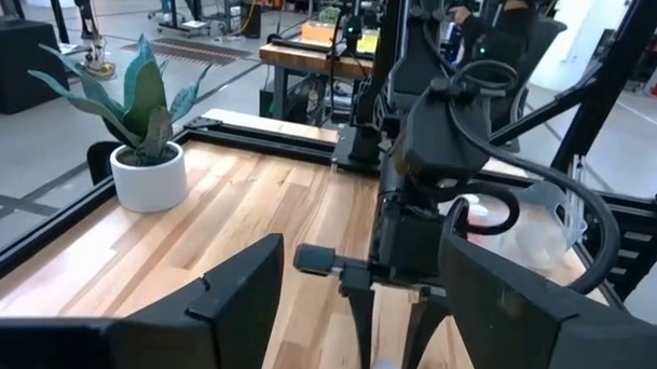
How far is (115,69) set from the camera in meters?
3.66

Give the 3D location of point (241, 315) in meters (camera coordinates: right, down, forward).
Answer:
(-0.018, 0.026, 0.070)

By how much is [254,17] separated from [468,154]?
534.3 centimetres

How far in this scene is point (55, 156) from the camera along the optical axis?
2.25 m

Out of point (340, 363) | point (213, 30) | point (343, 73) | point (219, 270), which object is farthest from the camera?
point (213, 30)

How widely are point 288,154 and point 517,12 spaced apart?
48.2 cm

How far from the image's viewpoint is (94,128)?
262.7 centimetres

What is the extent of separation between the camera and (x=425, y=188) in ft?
0.87

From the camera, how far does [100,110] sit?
43.4 centimetres

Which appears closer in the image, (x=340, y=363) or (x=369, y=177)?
(x=340, y=363)

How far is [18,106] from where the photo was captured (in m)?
2.71

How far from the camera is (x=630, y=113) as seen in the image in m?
4.45

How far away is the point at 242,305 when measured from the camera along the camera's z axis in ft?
0.23

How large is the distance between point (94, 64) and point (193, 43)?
5.499ft

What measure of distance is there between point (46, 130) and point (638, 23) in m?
3.20

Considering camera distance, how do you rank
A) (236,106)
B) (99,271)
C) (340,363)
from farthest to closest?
(236,106), (99,271), (340,363)

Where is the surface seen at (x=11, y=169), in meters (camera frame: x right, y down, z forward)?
(-1.855, -0.084, 2.068)

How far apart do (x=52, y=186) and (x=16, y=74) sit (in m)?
1.32

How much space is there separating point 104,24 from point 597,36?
647.7cm

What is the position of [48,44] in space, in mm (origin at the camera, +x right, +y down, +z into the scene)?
(-2256, -1123, 2855)

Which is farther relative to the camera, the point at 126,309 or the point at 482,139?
the point at 126,309

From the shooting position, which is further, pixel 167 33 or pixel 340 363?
pixel 167 33

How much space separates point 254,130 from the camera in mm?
786
